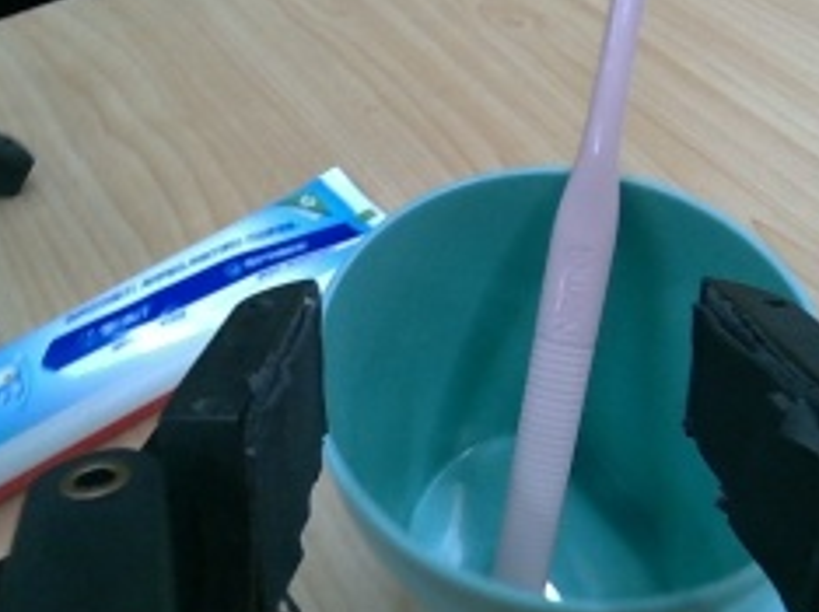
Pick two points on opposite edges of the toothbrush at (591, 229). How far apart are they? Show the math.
Physical size ≈ 1.2 cm
Endpoints: (553, 222), (615, 234)
Size in pixels = √((615 − 553)² + (234 − 222)²) = 63 px
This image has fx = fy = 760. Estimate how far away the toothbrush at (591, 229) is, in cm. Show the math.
Depth = focal length × physical size ÷ size in pixels = 760 × 1.2 ÷ 63 = 14.5 cm
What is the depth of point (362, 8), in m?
0.38
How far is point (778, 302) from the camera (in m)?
0.09
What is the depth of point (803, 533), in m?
0.07
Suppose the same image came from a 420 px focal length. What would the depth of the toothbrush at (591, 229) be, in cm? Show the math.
Depth = focal length × physical size ÷ size in pixels = 420 × 1.2 ÷ 63 = 8.0 cm
